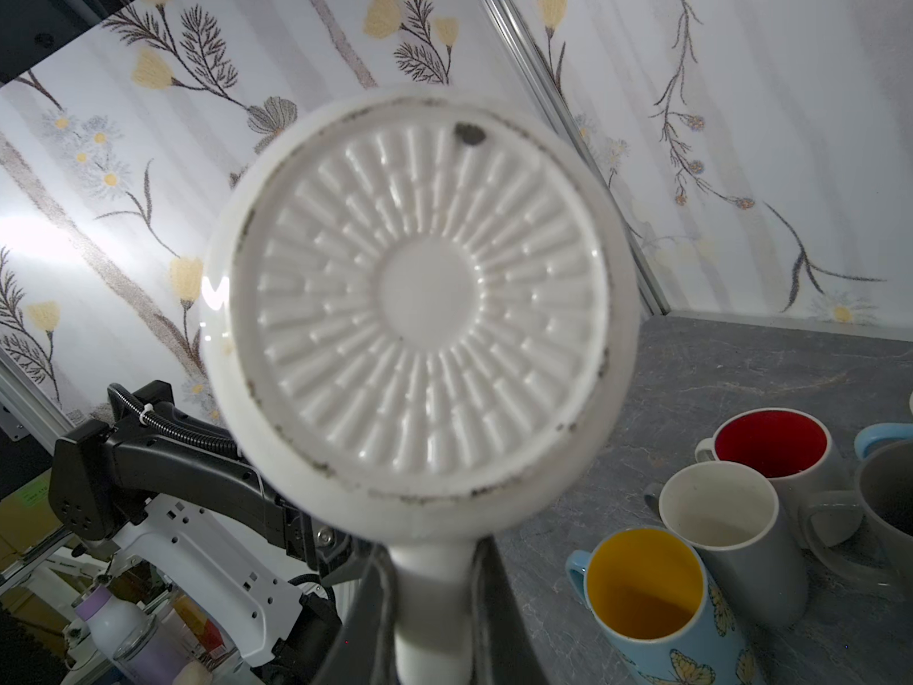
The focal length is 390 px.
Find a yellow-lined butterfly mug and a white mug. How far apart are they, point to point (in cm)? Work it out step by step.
Yellow-lined butterfly mug: at (644, 583), depth ≈ 31.1 cm
White mug: at (716, 505), depth ≈ 32.6 cm
Difference across the image ≈ 8.6 cm
Depth difference = 32.6 - 31.1 = 1.5 cm
Distance = √(difference across the image² + depth difference²) = √(8.6² + 1.5²) = 8.7 cm
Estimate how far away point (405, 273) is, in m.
0.075
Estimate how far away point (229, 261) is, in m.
0.069
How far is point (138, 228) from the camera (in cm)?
65.7
